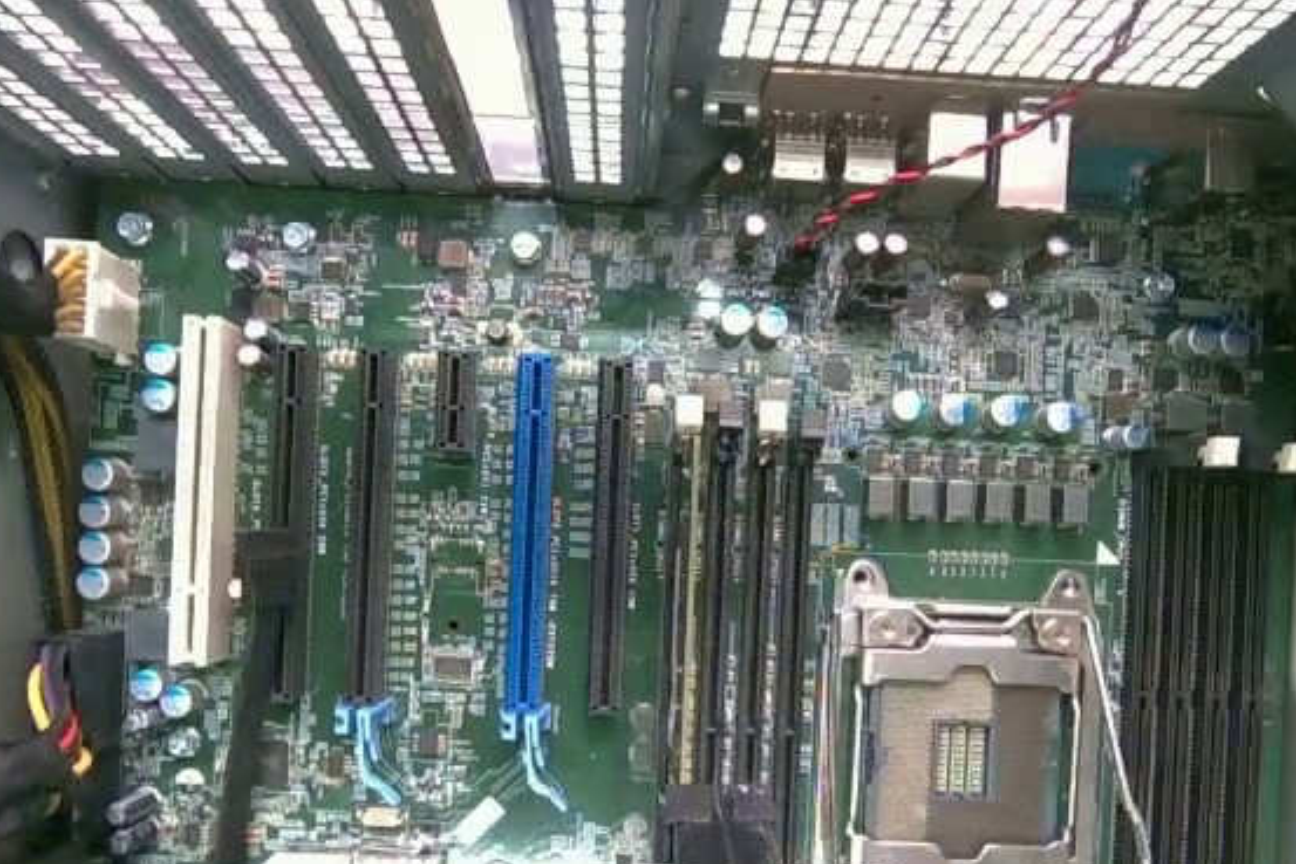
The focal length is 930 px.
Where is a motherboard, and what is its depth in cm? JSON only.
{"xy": [650, 504], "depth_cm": 24.3}
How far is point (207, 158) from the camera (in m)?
0.224
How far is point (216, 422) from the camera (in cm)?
22.6
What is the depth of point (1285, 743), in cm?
25.0
